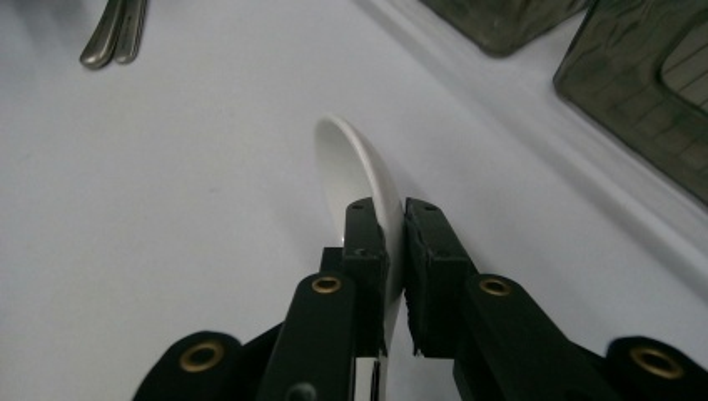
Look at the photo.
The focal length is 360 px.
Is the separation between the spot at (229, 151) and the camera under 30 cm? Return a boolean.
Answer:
true
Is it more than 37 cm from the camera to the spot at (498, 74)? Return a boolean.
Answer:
false
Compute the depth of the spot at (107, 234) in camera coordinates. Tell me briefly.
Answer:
About 16.6 cm from the camera.
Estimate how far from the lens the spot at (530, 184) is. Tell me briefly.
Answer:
15.3 cm, roughly.
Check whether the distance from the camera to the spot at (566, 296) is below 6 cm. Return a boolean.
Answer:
false
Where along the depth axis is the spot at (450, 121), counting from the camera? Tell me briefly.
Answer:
I'd estimate 17.2 cm.
